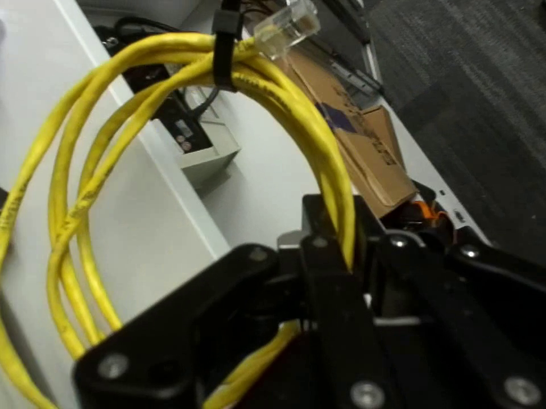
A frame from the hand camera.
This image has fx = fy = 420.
Depth estimate for the spot at (38, 44), please. No need to be exact. Use a full sentence.
Answer: The spot at (38, 44) lies at roughly 25 centimeters from the camera.
Checking: how far is the spot at (276, 385) from my camera right now? No need to be exact. Use a full sentence.
Answer: The spot at (276, 385) appears at a camera distance of 8 centimeters.
Between the spot at (497, 121) and the spot at (354, 120), which is nearer the lens? Use a full sentence.
Answer: Of the spot at (354, 120) and the spot at (497, 121), nearest the camera position is the spot at (354, 120).
Taking 6 centimeters as the threshold, is the spot at (351, 254) beyond it from the camera? True or false?
Answer: true
Which is farther away in this picture, the spot at (431, 88) or the spot at (141, 226)? Use a full sentence.
Answer: Ranking the spot at (431, 88) and the spot at (141, 226) by depth, the farther comes out as the spot at (431, 88).
If you measured straight from the spot at (276, 385) to the spot at (351, 254) with a ruler, what would you get? No need to be exact. Use a full sentence.
Answer: The direct distance between the spot at (276, 385) and the spot at (351, 254) works out to 8 centimeters.
If you stretched a string from the spot at (497, 121) straight to the spot at (38, 44), how long would it be? No need to be exact. Use a full sentence.
Answer: distance from the spot at (497, 121) to the spot at (38, 44) is roughly 146 centimeters
